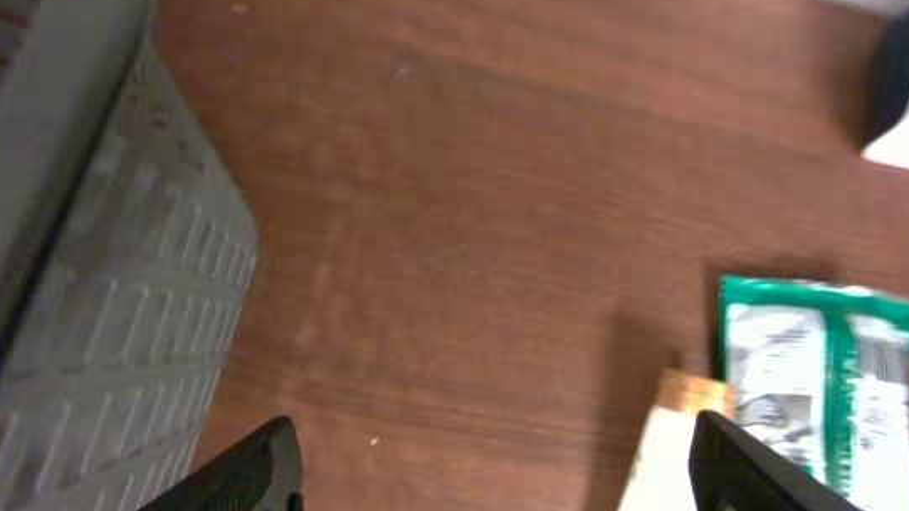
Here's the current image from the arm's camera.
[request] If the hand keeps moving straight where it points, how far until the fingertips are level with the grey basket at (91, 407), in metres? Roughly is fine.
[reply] 0.06 m or so.
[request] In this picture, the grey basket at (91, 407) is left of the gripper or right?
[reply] Hmm, left.
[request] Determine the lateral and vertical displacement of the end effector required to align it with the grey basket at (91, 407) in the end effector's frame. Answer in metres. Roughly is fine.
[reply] It's 0.13 m to the left and 0.05 m down.
